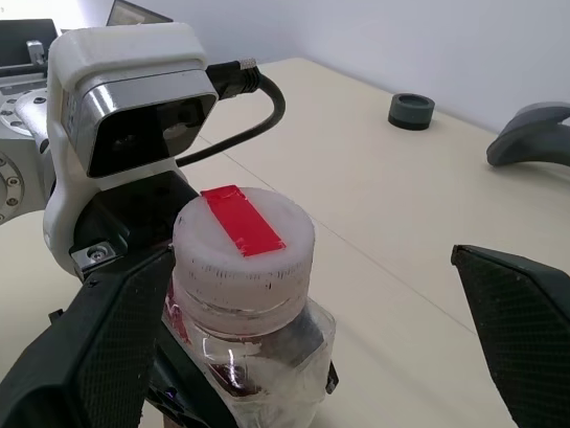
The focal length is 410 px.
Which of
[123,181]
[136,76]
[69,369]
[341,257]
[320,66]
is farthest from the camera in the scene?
[320,66]

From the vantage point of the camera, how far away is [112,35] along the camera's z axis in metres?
0.11

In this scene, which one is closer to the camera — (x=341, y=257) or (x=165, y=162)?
(x=165, y=162)

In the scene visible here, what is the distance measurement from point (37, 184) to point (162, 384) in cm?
13.6

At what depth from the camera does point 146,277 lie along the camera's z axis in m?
0.08

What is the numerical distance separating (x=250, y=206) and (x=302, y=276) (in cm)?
2.8

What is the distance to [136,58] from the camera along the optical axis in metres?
0.11

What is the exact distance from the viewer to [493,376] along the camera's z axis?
0.09 meters

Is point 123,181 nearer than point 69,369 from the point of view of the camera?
No

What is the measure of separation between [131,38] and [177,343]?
0.292ft

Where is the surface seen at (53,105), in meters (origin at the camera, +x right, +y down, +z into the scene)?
(-0.069, -0.033, 0.121)

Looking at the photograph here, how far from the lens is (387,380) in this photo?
0.879ft

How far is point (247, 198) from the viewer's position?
0.13 meters

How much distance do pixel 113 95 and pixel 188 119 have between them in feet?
0.09

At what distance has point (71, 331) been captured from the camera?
6.2 cm

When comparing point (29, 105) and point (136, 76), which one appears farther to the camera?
point (29, 105)

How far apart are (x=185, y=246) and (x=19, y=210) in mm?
140

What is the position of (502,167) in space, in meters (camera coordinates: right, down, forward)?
(0.281, -0.059, 0.541)

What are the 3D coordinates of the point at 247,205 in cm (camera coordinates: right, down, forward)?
(-1.2, -0.3, 12.8)

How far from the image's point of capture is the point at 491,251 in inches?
3.70

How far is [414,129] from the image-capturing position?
63.5cm

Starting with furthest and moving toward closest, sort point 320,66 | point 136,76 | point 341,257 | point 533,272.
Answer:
point 320,66 > point 341,257 > point 136,76 > point 533,272

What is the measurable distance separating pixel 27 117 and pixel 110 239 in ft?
0.27
